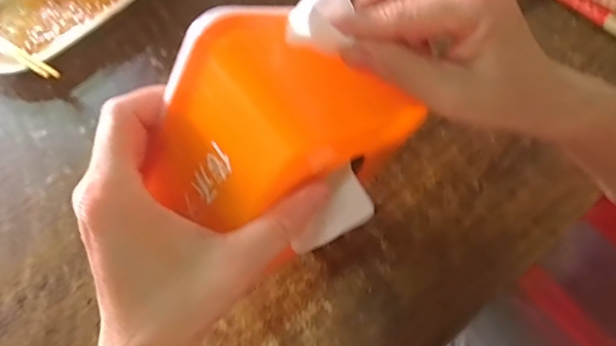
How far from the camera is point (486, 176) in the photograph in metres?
0.341

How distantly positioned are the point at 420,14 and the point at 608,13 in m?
0.287

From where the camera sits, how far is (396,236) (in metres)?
0.333

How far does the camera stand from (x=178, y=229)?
0.213 meters

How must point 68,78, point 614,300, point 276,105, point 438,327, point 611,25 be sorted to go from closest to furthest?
point 276,105 < point 438,327 < point 611,25 < point 68,78 < point 614,300

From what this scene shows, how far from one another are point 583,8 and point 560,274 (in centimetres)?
70.5

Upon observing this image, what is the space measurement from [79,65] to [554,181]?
417 mm

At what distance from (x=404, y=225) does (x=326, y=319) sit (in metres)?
0.082

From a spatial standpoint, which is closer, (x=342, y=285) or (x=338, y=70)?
(x=338, y=70)

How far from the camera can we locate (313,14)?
0.198m

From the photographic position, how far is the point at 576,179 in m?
0.321

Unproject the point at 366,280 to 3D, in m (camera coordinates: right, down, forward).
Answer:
(0.041, 0.071, 0.323)

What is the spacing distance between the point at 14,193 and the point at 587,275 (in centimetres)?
95.7

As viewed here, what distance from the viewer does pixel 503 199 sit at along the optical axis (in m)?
0.333

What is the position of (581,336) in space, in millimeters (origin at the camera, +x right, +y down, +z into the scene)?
(479, 285, 803)

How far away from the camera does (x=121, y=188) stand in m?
0.208

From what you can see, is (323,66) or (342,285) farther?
(342,285)

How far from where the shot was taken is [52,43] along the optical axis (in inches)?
17.77

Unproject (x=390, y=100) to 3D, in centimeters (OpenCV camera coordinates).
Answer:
(4.2, -3.6, 23.0)

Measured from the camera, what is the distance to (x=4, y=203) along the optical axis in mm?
387

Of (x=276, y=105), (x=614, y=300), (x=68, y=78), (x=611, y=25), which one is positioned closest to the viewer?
(x=276, y=105)

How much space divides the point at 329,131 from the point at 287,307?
0.148 m

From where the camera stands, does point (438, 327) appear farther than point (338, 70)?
Yes
